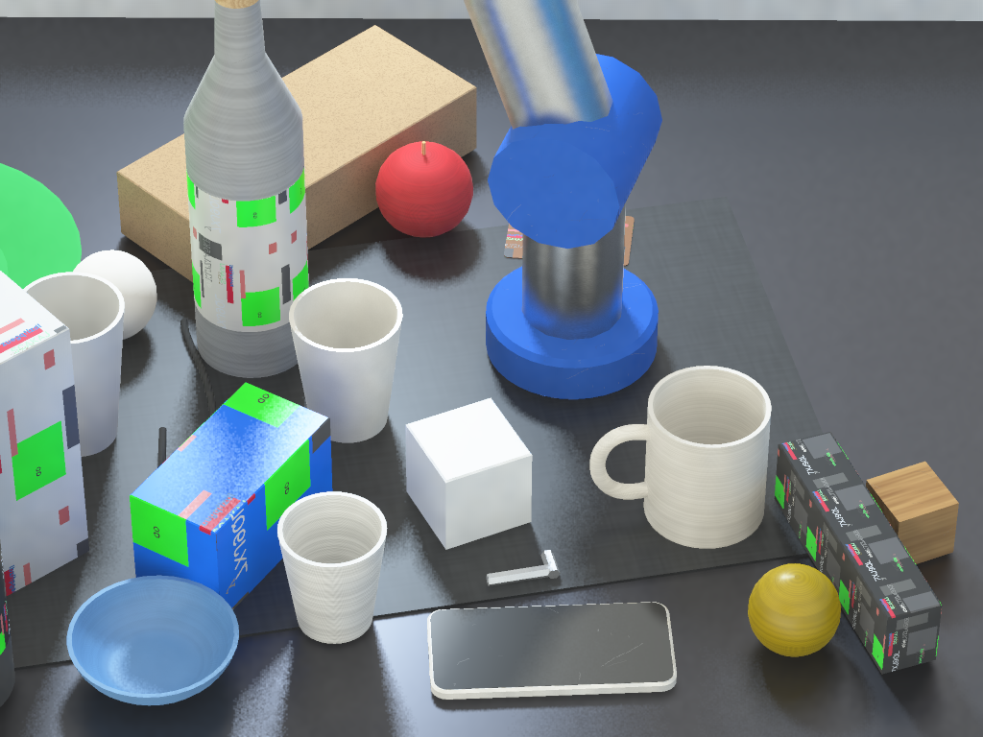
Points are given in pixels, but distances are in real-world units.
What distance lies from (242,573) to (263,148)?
27.1cm

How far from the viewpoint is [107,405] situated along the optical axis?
2487 mm

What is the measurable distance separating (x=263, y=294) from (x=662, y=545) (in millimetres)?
311

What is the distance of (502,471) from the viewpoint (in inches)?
95.31

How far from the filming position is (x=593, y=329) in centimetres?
254.1

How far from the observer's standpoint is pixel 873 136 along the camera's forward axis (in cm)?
276.9

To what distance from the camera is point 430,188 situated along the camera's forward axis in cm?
263.5

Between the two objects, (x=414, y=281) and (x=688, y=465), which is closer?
(x=688, y=465)

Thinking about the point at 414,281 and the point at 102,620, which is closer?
the point at 102,620

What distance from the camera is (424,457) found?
2.428 metres

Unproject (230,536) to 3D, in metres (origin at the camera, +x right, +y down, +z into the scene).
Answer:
(-0.159, 0.103, 2.362)

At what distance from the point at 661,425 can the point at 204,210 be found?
12.75 inches

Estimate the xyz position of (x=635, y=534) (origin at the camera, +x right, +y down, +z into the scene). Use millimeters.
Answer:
(91, 105, 2454)

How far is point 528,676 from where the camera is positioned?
235.2 cm

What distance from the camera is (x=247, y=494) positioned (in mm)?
2369

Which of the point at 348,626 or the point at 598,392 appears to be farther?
the point at 598,392

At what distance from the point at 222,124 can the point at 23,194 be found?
0.293 metres
